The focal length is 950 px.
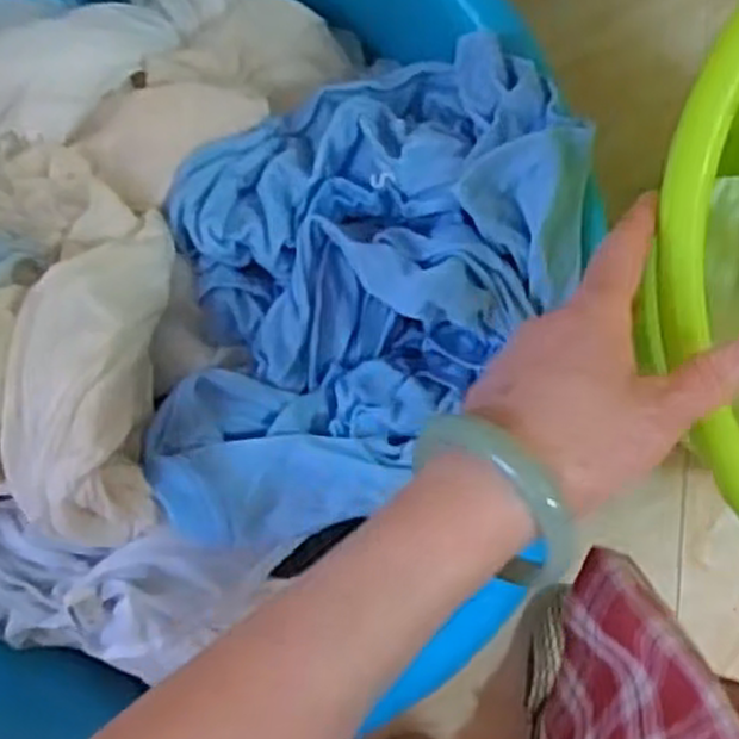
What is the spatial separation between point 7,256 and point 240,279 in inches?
4.21

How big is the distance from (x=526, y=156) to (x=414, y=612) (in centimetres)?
26.2

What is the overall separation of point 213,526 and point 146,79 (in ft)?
0.783

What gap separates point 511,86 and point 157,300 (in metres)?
0.200

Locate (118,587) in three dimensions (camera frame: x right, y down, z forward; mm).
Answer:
(-125, 110, 484)

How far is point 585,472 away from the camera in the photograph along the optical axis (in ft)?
0.975

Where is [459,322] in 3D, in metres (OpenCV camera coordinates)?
(0.045, -0.022, 0.473)

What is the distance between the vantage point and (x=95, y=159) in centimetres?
51.6

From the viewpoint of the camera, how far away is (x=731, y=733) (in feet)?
0.824

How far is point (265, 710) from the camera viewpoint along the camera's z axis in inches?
10.19

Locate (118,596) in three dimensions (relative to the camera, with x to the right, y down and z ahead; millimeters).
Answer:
(-124, 115, 481)

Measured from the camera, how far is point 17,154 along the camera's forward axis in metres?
0.513

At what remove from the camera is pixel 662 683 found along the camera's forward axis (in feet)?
0.951

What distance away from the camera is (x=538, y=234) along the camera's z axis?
1.547 feet

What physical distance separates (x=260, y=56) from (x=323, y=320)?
0.509 ft

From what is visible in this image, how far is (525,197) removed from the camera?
46.8cm

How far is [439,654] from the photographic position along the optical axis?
1.609ft

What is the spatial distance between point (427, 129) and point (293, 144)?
0.254 feet
